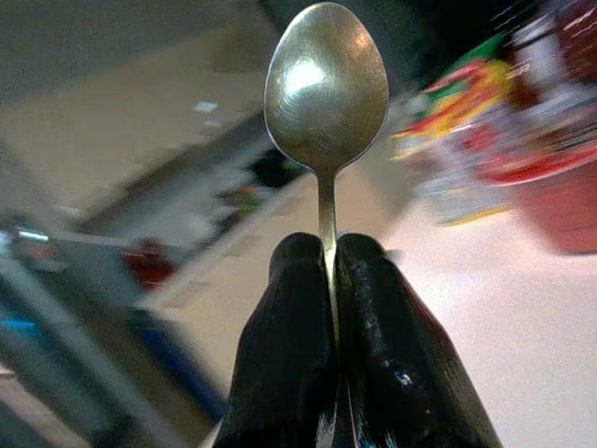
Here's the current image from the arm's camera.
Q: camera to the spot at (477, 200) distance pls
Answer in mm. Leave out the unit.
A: 428
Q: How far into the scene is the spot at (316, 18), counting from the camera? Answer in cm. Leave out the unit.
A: 12.4
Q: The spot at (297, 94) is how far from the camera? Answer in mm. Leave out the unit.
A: 117
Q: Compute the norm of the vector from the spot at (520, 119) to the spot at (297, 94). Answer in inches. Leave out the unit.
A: 12.9
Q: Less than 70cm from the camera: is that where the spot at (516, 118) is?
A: yes
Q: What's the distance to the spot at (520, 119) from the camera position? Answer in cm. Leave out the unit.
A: 36.2
